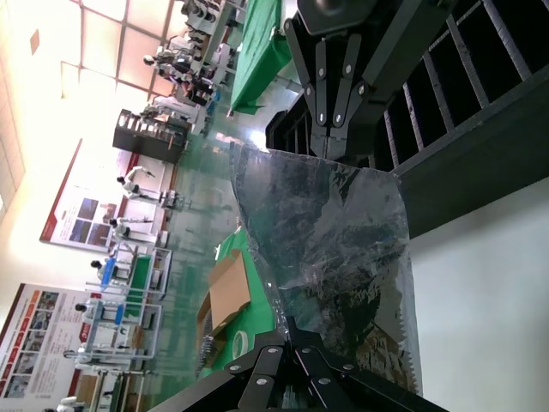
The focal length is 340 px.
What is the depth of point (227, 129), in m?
5.206
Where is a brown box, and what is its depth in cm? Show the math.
Pixel: (227, 296)
Edges: (214, 340), (240, 250)
Size in pixels = sqrt((240 - 214)^2 + (340 - 250)^2) = 94 px
Actual size ≈ 32.0 cm
Depth = focal length * actual size / size in pixels = 340 * 32.0 / 94 = 115.7 cm
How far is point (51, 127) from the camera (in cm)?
765.9
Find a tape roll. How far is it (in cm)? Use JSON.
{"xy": [241, 336], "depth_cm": 104.3}
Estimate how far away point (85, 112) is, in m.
8.056
